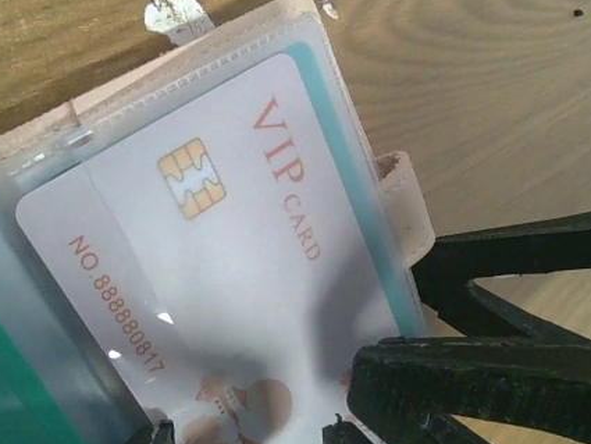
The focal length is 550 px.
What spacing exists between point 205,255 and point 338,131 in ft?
0.123

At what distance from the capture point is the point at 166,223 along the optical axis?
8.7 centimetres

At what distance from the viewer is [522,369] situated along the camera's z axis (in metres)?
0.083

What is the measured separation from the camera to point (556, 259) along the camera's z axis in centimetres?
12.7

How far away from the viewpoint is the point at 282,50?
100mm

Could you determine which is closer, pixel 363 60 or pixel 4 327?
pixel 4 327

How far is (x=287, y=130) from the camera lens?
10.0 cm

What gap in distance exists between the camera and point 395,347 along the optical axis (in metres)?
0.101

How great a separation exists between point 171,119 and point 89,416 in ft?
0.161

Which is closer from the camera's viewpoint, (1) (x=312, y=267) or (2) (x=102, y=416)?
(2) (x=102, y=416)

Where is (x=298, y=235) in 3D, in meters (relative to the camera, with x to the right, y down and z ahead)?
(0.000, 0.003, 0.104)

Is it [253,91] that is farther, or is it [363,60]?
[363,60]

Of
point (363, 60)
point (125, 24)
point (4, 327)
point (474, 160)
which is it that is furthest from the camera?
point (474, 160)

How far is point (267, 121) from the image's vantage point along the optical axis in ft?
0.321

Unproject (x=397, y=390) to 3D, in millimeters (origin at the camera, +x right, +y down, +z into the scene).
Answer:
(18, 30, 97)

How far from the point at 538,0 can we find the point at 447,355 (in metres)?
0.141

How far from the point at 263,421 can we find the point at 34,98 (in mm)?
70

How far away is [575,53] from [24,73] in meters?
0.188

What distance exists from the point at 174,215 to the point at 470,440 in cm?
6.6

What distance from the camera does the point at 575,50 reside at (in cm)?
20.4

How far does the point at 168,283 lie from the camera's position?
88mm

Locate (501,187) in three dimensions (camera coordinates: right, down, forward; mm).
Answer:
(63, -10, 175)

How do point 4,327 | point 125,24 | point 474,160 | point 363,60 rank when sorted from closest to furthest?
point 4,327
point 125,24
point 363,60
point 474,160
